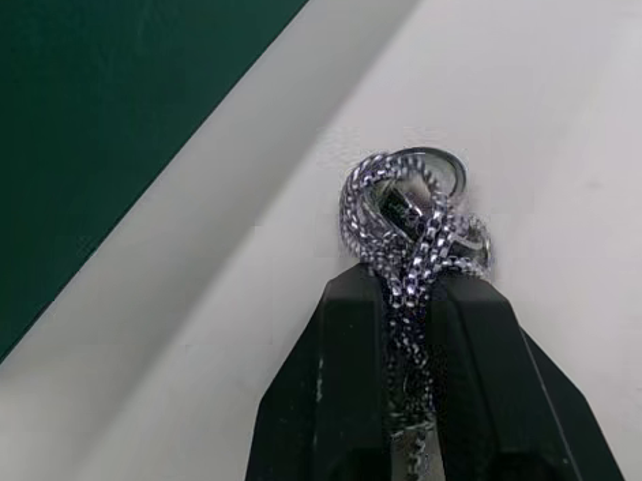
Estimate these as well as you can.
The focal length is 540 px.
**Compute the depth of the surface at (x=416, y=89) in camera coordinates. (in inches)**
5 inches

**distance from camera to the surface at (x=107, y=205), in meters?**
0.11 meters

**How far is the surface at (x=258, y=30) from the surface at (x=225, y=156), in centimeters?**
3 centimeters

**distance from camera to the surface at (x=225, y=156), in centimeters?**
12 centimeters

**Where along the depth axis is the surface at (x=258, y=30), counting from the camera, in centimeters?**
13 centimeters

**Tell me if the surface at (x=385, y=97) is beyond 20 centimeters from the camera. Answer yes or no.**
no

